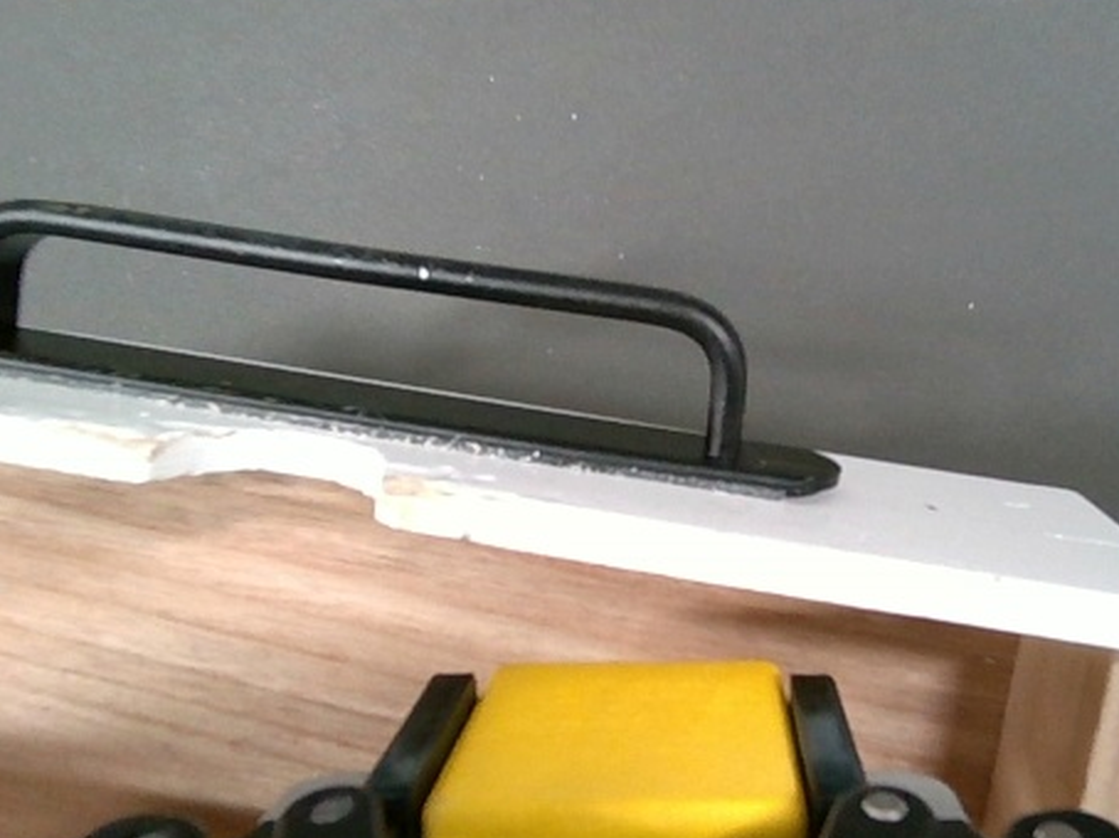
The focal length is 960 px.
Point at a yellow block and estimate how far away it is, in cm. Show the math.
Pixel: (614, 821)
Endpoints: (425, 825), (804, 825)
Apparent span = 804 - 425 = 379 px
Physical span ≈ 4.7 cm
Distance = focal length × physical span / apparent span = 960 × 4.7 / 379 = 11.9 cm
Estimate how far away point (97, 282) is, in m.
0.349
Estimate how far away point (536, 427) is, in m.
0.192
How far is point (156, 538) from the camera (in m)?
0.232
